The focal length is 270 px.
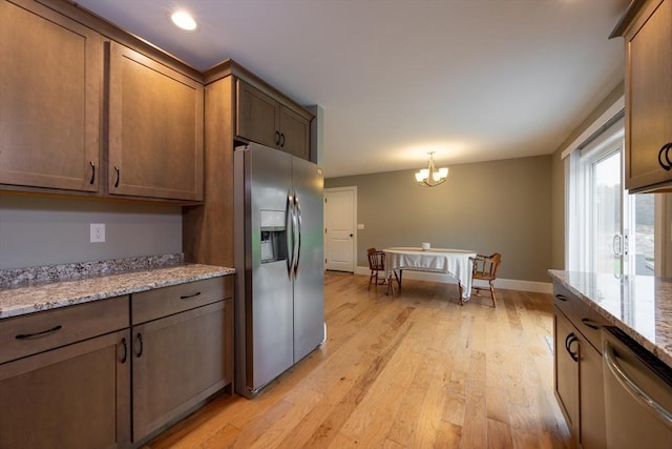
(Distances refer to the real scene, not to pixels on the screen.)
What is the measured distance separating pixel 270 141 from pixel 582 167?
3923 mm

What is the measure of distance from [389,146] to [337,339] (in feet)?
9.37

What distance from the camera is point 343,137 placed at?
3734 mm

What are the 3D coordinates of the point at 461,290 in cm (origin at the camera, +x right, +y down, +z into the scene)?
(190, 100, 408)

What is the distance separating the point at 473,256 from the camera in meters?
4.20

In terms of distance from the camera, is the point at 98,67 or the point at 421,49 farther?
the point at 421,49

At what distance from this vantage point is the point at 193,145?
77.6 inches

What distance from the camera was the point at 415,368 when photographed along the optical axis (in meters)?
2.26

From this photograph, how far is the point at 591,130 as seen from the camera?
2.77 metres

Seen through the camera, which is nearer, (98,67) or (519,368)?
(98,67)

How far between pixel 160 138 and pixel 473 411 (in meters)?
2.70

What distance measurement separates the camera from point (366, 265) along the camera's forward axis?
6.32 m

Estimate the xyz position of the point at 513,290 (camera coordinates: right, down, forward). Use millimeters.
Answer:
(3171, 1179, 4812)

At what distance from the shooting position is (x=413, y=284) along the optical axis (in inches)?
209

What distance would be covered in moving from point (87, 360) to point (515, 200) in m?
5.81

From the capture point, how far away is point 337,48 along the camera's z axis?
1.85 metres

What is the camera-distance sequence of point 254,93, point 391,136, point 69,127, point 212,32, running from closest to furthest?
point 69,127
point 212,32
point 254,93
point 391,136

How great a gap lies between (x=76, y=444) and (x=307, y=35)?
7.93ft

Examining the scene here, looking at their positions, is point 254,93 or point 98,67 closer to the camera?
point 98,67

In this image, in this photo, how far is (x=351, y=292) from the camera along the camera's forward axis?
471 centimetres

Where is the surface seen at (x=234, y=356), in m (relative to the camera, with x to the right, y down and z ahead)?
(-0.71, 0.93, 1.89)

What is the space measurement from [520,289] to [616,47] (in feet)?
13.3

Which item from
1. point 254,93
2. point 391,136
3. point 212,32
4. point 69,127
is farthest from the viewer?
point 391,136
